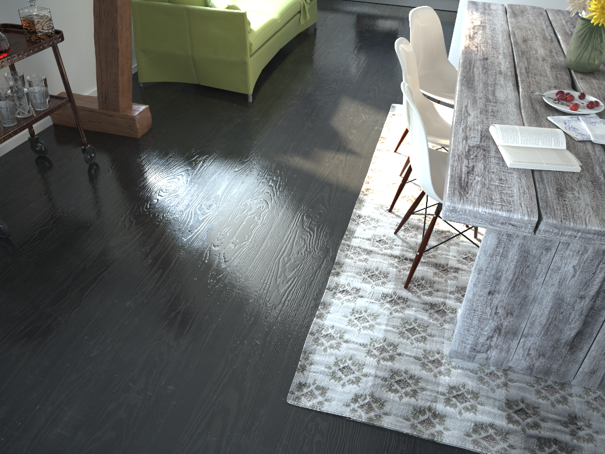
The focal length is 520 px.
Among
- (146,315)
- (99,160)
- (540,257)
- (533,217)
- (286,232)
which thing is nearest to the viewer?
(533,217)

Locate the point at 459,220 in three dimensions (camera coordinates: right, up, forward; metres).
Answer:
(0.41, 0.02, 1.36)

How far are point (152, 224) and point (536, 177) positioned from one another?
174 centimetres

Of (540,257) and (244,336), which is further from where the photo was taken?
(244,336)

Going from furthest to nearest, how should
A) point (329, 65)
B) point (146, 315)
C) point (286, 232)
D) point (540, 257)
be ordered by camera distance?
point (329, 65), point (286, 232), point (146, 315), point (540, 257)

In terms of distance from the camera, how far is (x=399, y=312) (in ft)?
6.89

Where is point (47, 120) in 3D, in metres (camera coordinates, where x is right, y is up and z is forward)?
(-1.61, 0.68, 3.32)

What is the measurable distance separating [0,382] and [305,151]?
6.65 feet

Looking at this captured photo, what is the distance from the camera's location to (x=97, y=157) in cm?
304

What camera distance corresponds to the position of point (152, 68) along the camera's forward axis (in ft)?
12.7

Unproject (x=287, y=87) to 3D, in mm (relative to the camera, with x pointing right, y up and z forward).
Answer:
(-116, 1078, 4041)

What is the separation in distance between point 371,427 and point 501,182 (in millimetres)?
868

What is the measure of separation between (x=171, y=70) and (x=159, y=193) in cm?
150

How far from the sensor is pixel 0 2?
282 centimetres

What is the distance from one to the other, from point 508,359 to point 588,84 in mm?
1126

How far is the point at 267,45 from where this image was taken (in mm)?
3978

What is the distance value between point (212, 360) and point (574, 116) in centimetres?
152

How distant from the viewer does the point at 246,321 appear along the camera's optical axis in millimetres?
2036

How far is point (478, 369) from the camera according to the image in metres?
1.88

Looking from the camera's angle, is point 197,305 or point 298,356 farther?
point 197,305

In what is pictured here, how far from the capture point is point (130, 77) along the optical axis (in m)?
3.18

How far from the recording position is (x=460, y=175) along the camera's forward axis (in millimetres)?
1454

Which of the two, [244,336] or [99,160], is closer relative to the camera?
[244,336]
